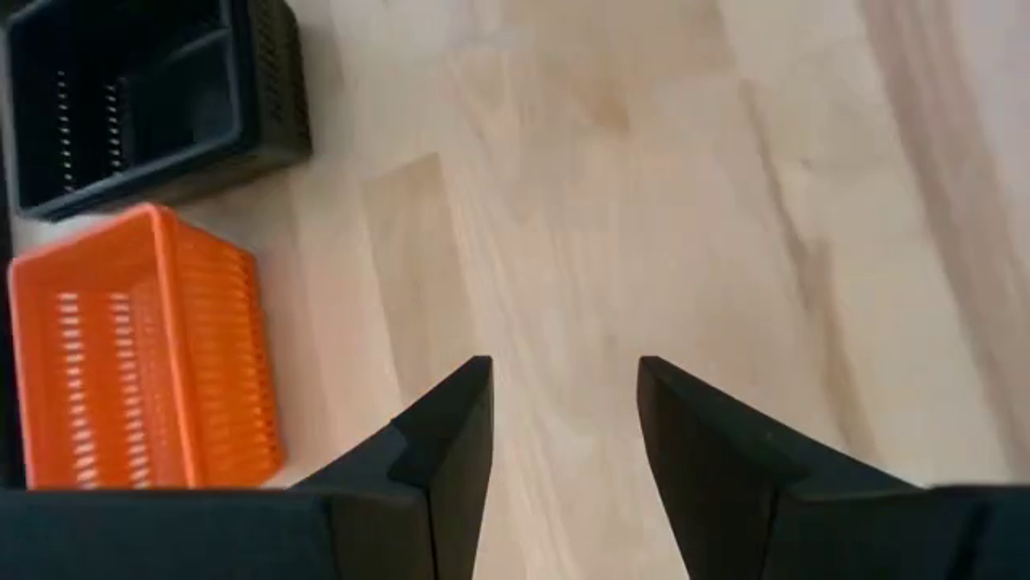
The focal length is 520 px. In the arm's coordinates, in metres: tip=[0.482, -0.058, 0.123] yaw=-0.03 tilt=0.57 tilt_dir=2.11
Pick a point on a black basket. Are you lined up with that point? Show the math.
Black basket: at (155, 94)
Going straight down, the gripper lands at: (637, 372)
Error right in the picture ≈ -0.279 m
Error up in the picture ≈ 0.165 m
Picture right, in the arm's axes = (cos(yaw), sin(yaw)) = (cos(-0.03), sin(-0.03)) = (1.000, -0.030)
Picture up, in the arm's axes = (-sin(yaw), cos(yaw)) = (0.030, 1.000)
Move = error right × picture right + error up × picture up = -0.279 × (1.000, -0.030) + 0.165 × (0.030, 1.000) = (-0.274, 0.173) m
Goal = tip + move = (0.482, -0.058) + (-0.274, 0.173) = (0.208, 0.115) m
Distance to move = √((-0.274)² + 0.173²) = 0.324 m
Lined up (within 0.02 m)? 0.324 ≥ 0.02, so no
